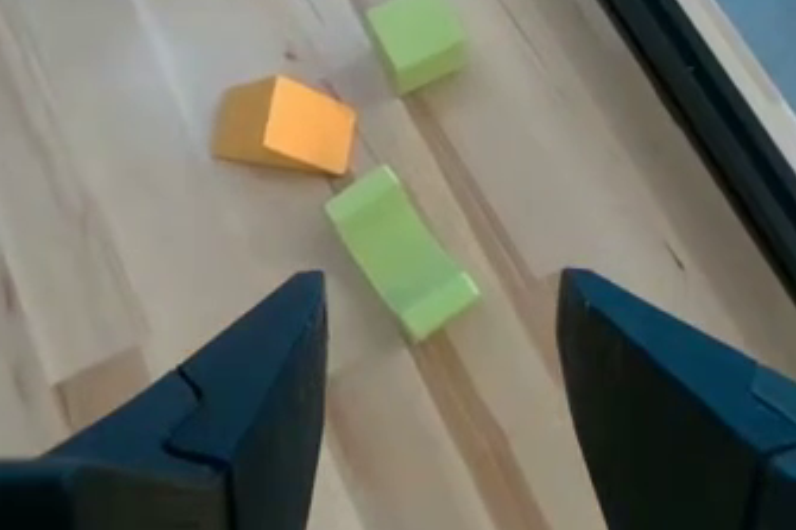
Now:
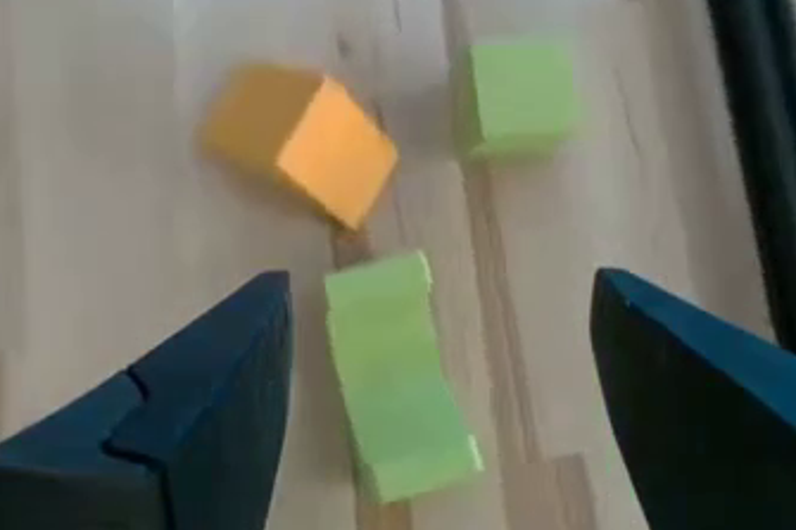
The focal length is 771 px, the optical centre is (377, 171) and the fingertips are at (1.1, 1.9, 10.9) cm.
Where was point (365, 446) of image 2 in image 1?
[395, 304]
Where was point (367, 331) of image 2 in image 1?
[369, 230]
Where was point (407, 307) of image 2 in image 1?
[391, 203]
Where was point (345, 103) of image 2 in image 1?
[303, 90]
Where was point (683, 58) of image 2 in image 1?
out of view
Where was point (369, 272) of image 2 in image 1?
[354, 189]
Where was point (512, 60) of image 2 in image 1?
[399, 11]
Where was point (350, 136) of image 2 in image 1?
[315, 111]
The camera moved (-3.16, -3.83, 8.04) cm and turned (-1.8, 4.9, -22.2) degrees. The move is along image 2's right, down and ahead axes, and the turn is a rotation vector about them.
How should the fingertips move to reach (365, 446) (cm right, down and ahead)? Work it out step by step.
Same point in image 1: (395, 304)
Lens distortion: small
Without the rotation = (395, 304) rotated by (1.8, -4.9, 22.2) degrees = (284, 265)
Parallax in y = 265 - 446 = -181 px
Pixels from centre = 265 - 171 = 94 px
Depth = (focal length * move down - pixels from centre * move ahead) / parallax = (771 * (-3.83) - 94 * 8.04) / (-181) = (-2952.93 - 755.76) / (-181) = -3708.69 / (-181) = 20.5 cm
Right of the camera = (x - centre x) * depth / focal length = (365 - 377) * 20.5 / 771 = -0.3 cm
Down from the camera = (y - centre y) * depth / focal length = (446 - 171) * 20.5 / 771 = 7.3 cm
From the fingertips = (right, down, depth) - fingertips = (-0.3, 7.3, 20.5) - (1.1, 1.9, 10.9) = (-1.4, 5.4, 9.6) cm
Is that point where the fingertips would close? no
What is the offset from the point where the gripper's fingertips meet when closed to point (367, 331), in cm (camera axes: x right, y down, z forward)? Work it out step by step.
Same point in image 1: (369, 230)
Lens distortion: small
Without the rotation = (369, 230) rotated by (1.8, -4.9, 22.2) degrees = (287, 186)
Parallax in y = 186 - 331 = -145 px
Pixels from centre = 186 - 171 = 15 px
Depth = (focal length * move down - pixels from centre * move ahead) / parallax = (771 * (-3.83) - 15 * 8.04) / (-145) = (-2952.93 - 120.6) / (-145) = -3073.53 / (-145) = 21.2 cm
Right of the camera = (x - centre x) * depth / focal length = (367 - 377) * 21.2 / 771 = -0.3 cm
Down from the camera = (y - centre y) * depth / focal length = (331 - 171) * 21.2 / 771 = 4.4 cm
From the fingertips = (right, down, depth) - fingertips = (-0.3, 4.4, 21.2) - (1.1, 1.9, 10.9) = (-1.4, 2.5, 10.3) cm
Is that point where the fingertips would close? no
